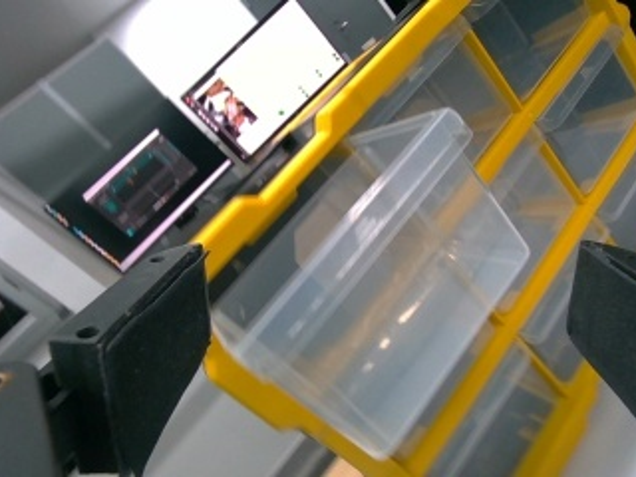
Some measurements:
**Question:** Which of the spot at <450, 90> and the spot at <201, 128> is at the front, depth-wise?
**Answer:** The spot at <450, 90>

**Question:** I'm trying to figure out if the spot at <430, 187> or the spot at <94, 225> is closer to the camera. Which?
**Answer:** The spot at <430, 187>

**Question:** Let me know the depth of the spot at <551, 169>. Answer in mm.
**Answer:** About 316mm

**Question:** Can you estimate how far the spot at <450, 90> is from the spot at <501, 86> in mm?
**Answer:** About 43mm

